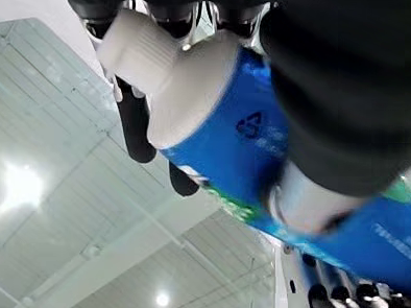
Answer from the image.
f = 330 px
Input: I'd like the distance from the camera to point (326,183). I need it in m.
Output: about 0.088 meters
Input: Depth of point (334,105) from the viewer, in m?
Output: about 0.060 meters
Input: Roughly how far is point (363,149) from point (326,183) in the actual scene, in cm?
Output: about 2.1 centimeters
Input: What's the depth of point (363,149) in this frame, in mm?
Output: about 68 millimeters
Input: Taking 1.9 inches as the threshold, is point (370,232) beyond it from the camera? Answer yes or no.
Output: yes
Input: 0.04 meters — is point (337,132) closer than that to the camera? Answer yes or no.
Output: no
